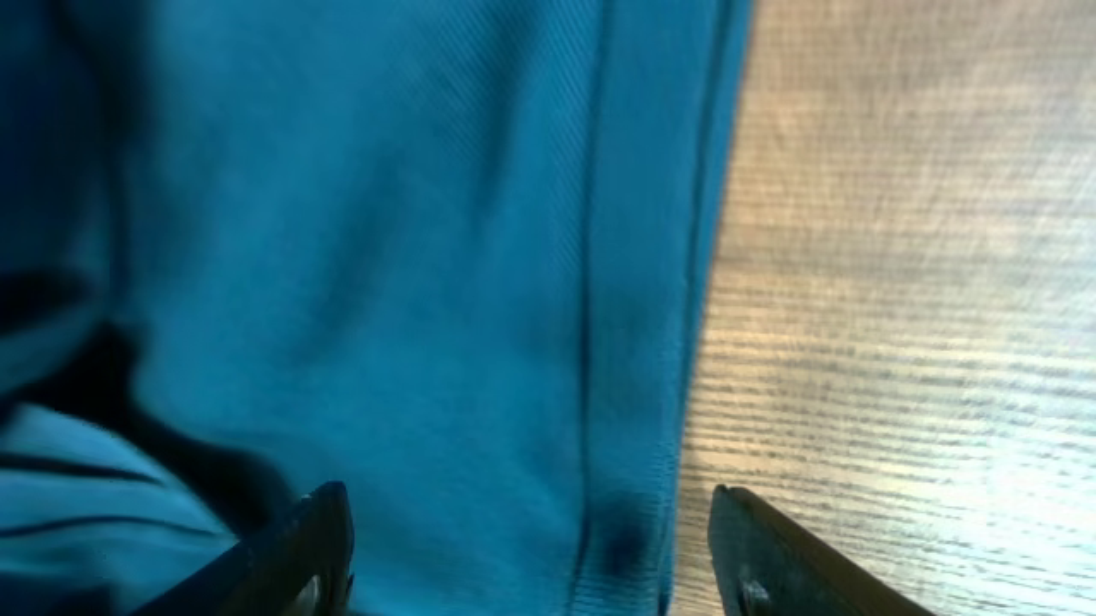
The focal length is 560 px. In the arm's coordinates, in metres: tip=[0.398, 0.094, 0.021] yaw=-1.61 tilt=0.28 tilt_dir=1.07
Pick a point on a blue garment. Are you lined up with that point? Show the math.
Blue garment: at (389, 213)
Going straight down, the gripper lands at: (580, 418)
Gap right in the image ~ -0.045 m
Gap up in the image ~ 0.044 m
Image right, in the arm's axes = (cos(yaw), sin(yaw)) = (cos(-1.61), sin(-1.61)) = (-0.039, -0.999)
Image up, in the arm's axes = (-sin(yaw), cos(yaw)) = (0.999, -0.039)
Move = gap right * image right + gap up * image up = -0.045 * (-0.039, -0.999) + 0.044 * (0.999, -0.039) = (0.046, 0.043) m
Goal = tip + move = (0.398, 0.094) + (0.046, 0.043) = (0.444, 0.137) m
Length of the move = sqrt(0.046**2 + 0.043**2) = 0.063 m
Lined up (within 0.02 m)? 0.063 >= 0.02, so no
